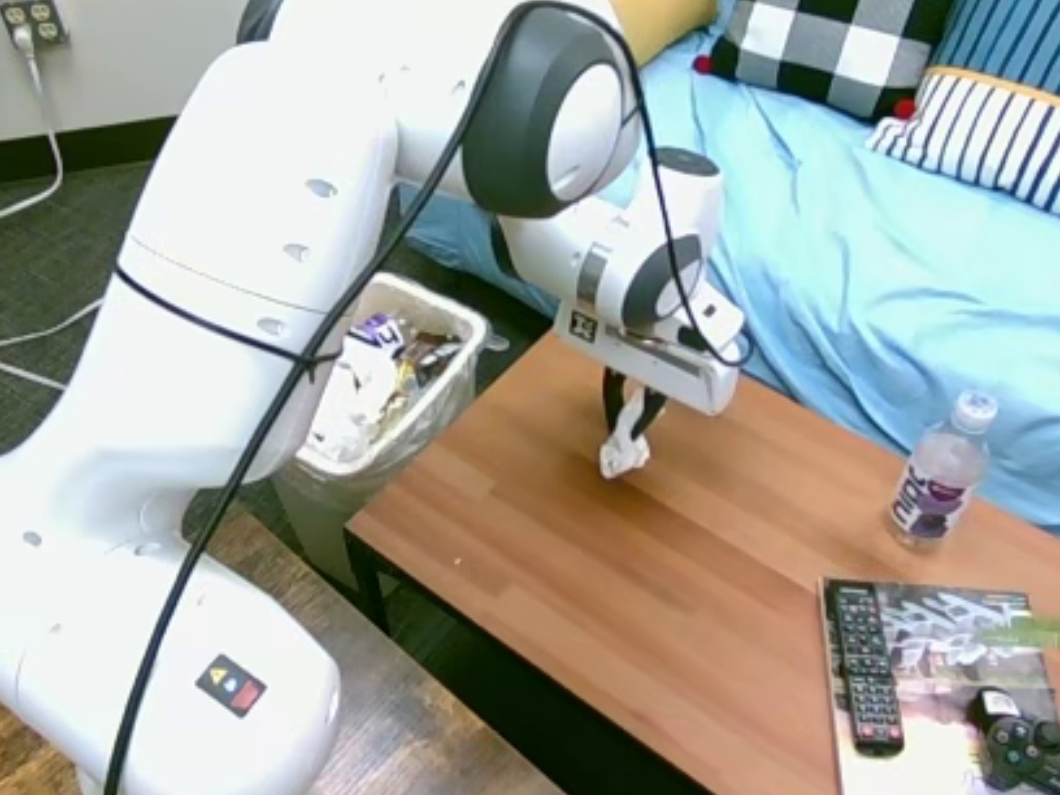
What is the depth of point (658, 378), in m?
1.030
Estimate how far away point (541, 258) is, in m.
0.884
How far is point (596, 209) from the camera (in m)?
0.880
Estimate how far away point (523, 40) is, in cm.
46.6
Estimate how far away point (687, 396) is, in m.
1.018
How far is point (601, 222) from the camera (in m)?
0.868
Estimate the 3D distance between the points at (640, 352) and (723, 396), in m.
0.096
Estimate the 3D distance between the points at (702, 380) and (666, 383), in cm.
4.4
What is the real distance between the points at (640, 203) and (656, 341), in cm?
17.7
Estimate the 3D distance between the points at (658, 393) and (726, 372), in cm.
9.4
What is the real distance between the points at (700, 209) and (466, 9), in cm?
45.5
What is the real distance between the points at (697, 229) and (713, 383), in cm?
16.8
